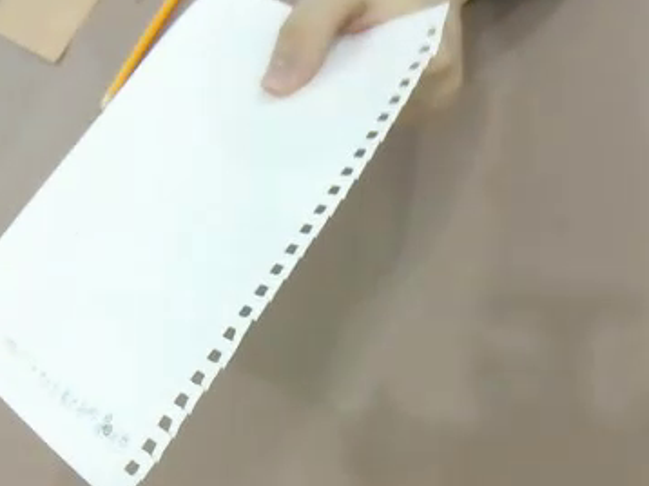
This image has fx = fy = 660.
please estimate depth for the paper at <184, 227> Roughly 23.2 centimetres
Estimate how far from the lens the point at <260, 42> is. Roughly 28.3 centimetres
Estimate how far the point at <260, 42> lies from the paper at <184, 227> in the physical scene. Roughly 10.0 centimetres
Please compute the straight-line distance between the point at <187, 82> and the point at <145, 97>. Roughly 2.0 centimetres
